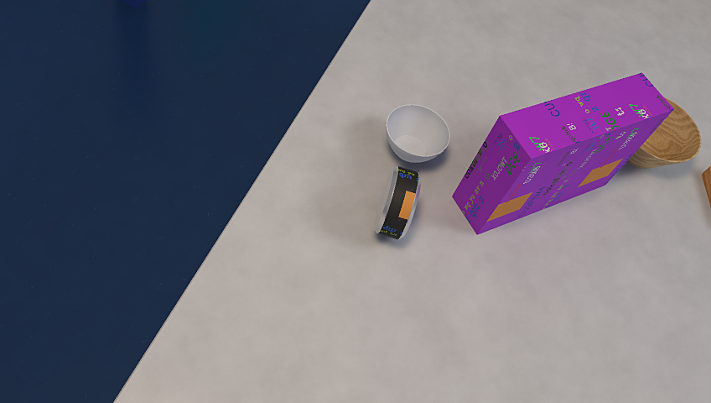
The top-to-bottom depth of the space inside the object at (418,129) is 4.0 cm.
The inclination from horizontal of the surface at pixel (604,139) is 90°.
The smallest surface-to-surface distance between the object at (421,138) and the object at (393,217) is 3.4 cm.
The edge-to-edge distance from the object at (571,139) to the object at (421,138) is 4.3 cm.
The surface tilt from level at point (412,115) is 67°.
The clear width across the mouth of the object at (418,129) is 8.4 cm.
